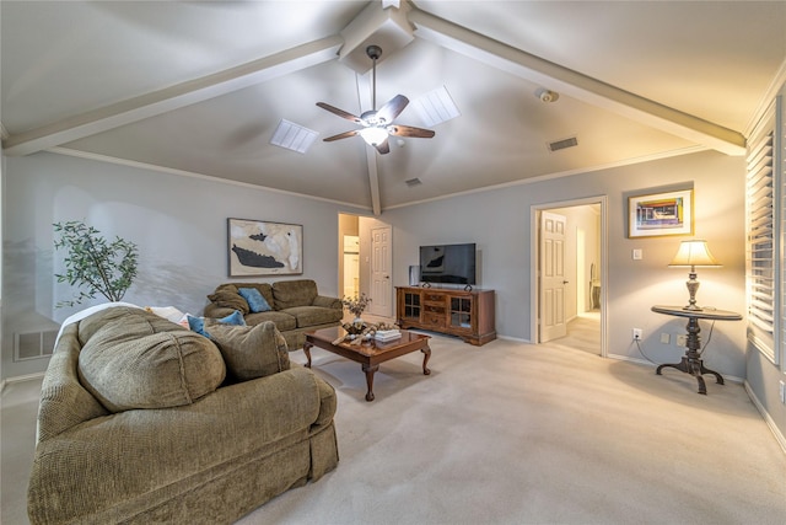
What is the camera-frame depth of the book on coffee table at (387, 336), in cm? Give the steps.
Edge pixels: (373, 337), (401, 334)
Actual size across the view: about 28.9 cm
Size in pixels = sqrt((401 - 373)^2 + (337 - 334)^2) = 28 px
Focal length: about 310 px
Distance = focal length * actual size / size in pixels = 310 * 28.9 / 28 = 320.0 cm
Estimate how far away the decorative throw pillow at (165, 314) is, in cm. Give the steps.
Edge pixels: (145, 307), (180, 322)
Actual size across the view: about 33.2 cm
Size in pixels = sqrt((180 - 145)^2 + (322 - 307)^2) = 38 px
Distance = focal length * actual size / size in pixels = 310 * 33.2 / 38 = 270.8 cm
